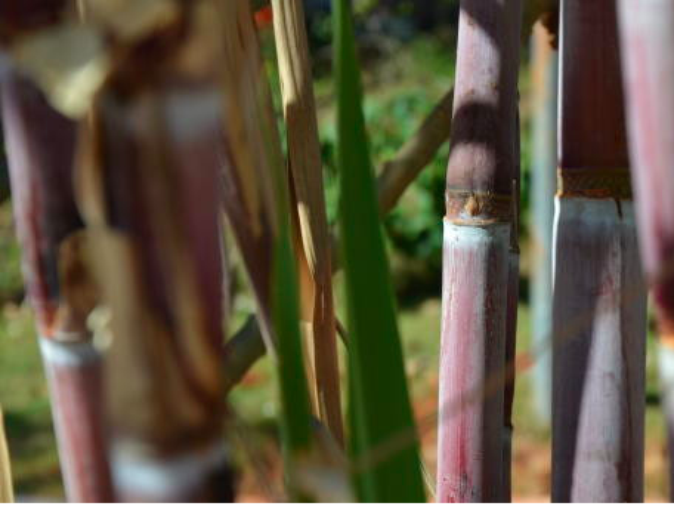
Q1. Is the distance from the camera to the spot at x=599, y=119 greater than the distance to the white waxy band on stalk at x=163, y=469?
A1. yes

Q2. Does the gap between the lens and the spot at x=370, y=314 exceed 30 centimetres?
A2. yes

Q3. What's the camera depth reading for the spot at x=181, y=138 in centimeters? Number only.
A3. 55.5

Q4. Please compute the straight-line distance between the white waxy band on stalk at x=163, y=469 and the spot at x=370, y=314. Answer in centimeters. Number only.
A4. 8.5

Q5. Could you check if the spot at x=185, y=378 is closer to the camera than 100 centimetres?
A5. yes

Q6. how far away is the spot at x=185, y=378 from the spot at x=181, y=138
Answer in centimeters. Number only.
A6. 7.7

